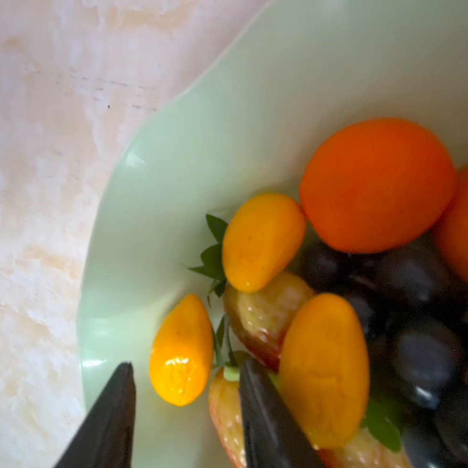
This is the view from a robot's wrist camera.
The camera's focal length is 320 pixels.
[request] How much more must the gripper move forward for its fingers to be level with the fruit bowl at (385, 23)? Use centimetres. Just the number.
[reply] 2.2
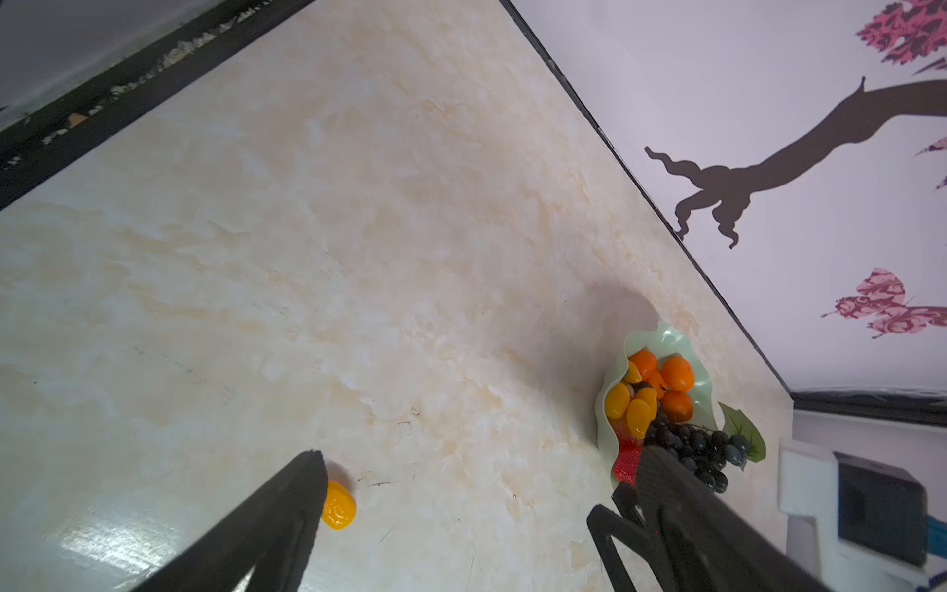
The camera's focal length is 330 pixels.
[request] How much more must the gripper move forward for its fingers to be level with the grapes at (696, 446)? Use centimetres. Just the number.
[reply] 21.7
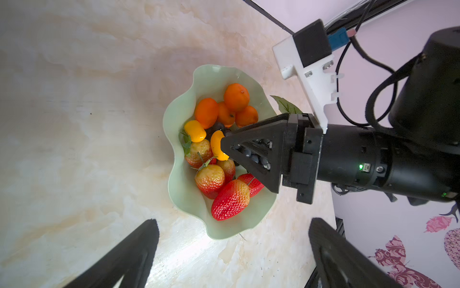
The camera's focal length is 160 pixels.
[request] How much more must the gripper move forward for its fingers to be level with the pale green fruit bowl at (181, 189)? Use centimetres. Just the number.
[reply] 7.9
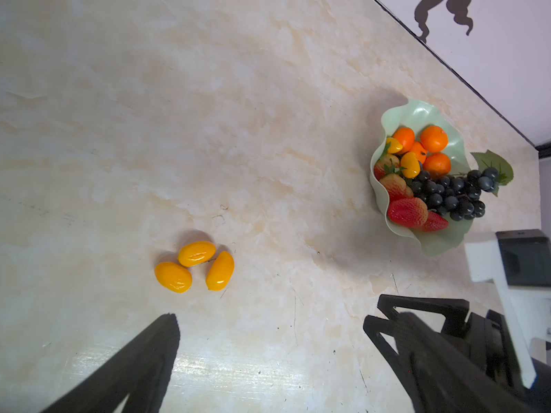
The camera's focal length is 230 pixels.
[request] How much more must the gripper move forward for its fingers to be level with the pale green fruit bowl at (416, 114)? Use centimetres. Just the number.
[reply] 33.1
